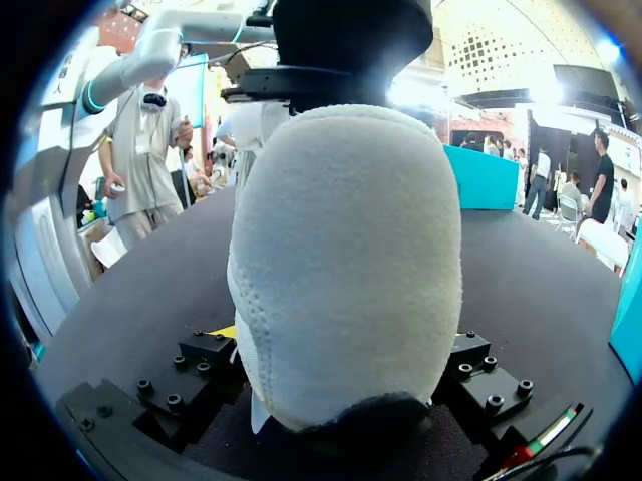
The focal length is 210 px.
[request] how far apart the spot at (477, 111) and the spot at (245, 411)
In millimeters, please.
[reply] 6974 millimeters
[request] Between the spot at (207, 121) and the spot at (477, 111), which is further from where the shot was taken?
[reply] the spot at (477, 111)
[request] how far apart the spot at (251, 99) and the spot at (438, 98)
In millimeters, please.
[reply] 6486 millimeters
